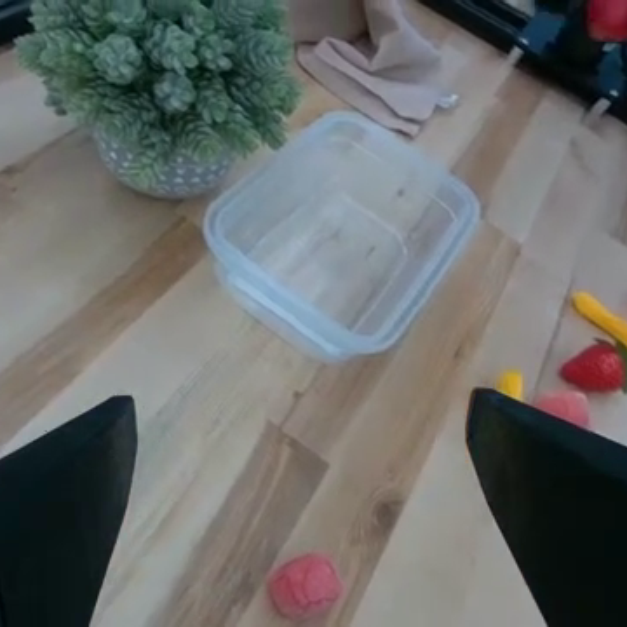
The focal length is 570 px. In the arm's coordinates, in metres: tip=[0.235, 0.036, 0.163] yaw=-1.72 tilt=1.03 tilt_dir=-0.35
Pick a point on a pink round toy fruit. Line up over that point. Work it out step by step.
Pink round toy fruit: at (305, 584)
Going straight down, the gripper lands at: (151, 595)
Offset right in the picture ~ 0.061 m
Offset up in the picture ~ 0.003 m
Picture right, in the arm's axes = (cos(yaw), sin(yaw)) = (cos(-1.72), sin(-1.72)) = (-0.149, -0.989)
Picture up, in the arm's axes = (-sin(yaw), cos(yaw)) = (0.989, -0.149)
Move = offset right * picture right + offset up * picture up = 0.061 * (-0.149, -0.989) + 0.003 * (0.989, -0.149) = (-0.006, -0.061) m
New position = tip + move = (0.235, 0.036) + (-0.006, -0.061) = (0.229, -0.025) m
Length of the move = sqrt((-0.006)**2 + (-0.061)**2) = 0.061 m
Lined up to begin with (within 0.02 m)? 0.061 >= 0.02, so no
